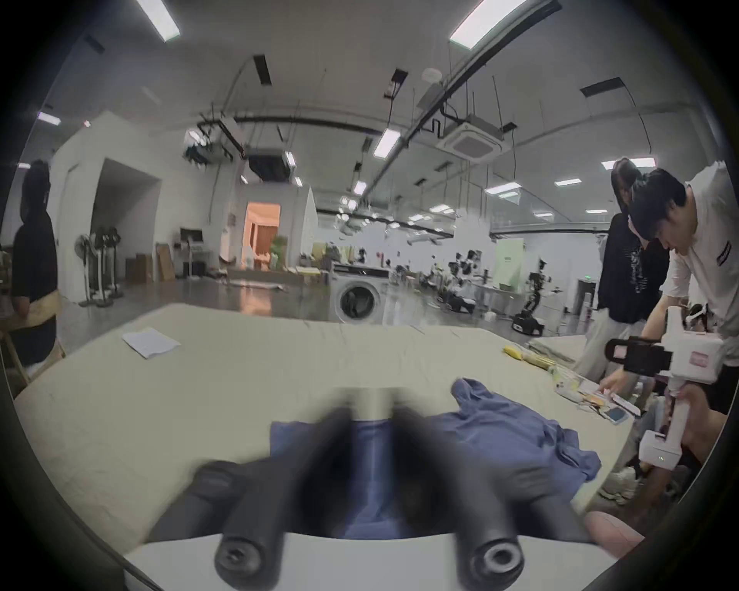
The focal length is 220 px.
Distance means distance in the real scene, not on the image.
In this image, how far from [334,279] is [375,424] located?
5.862ft

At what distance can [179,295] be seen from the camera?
2915 mm

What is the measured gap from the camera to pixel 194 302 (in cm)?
273.9

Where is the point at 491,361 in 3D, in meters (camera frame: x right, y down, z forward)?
(0.528, 0.284, 0.830)

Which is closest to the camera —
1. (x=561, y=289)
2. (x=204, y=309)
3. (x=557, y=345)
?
(x=204, y=309)

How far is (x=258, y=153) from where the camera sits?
14.280 ft

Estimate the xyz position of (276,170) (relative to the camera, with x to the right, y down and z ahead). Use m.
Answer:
(-2.647, -3.562, 5.171)

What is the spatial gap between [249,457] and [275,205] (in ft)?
23.617

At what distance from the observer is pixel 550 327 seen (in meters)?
3.716

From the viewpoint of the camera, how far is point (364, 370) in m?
0.667

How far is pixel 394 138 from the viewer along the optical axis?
3549 millimetres

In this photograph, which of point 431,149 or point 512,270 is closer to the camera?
point 512,270

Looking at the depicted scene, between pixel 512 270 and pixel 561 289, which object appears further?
pixel 512 270

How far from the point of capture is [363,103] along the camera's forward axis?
173.00 inches

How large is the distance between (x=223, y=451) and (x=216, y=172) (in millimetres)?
7378

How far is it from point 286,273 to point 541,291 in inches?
185.06

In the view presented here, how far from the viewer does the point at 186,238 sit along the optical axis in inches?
157.47

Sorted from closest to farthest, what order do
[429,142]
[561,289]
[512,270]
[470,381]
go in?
[470,381]
[561,289]
[512,270]
[429,142]

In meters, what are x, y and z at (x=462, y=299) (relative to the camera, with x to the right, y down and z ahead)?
(2.214, 0.095, 4.937)

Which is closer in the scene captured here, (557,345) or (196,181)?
(557,345)

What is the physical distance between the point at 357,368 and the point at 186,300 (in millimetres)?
3634

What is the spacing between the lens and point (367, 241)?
27.735 feet

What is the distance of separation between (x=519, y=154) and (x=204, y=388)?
336.80 inches
